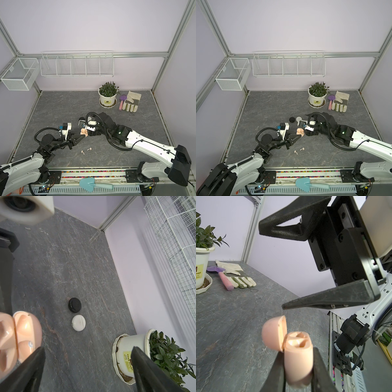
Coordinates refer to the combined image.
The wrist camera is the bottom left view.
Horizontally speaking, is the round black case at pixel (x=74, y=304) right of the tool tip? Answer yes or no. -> no
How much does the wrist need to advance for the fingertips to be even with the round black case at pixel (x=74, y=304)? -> 10.2 inches forward.
